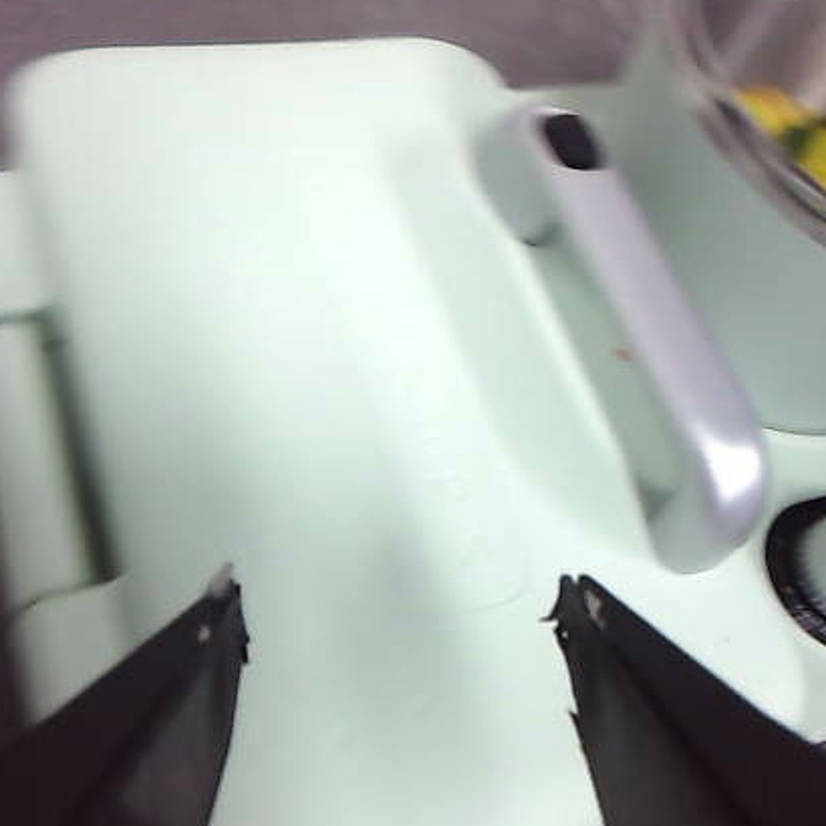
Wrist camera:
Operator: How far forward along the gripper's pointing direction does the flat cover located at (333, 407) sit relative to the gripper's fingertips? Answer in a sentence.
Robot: Ignoring sideways offset, the flat cover located at (333, 407) is ahead of the fingertips along the gripper's axis by 12.1 cm.
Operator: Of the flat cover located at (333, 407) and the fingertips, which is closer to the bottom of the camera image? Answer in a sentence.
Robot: The fingertips are closer to the bottom edge than the flat cover located at (333, 407).
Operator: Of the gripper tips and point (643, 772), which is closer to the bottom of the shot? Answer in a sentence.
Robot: Point (643, 772) is nearer the bottom of the shot than the gripper tips.
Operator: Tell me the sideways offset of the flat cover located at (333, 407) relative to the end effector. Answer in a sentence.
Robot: To be in line with the flat cover located at (333, 407), the fingertips should slide 2.0 cm to the left.
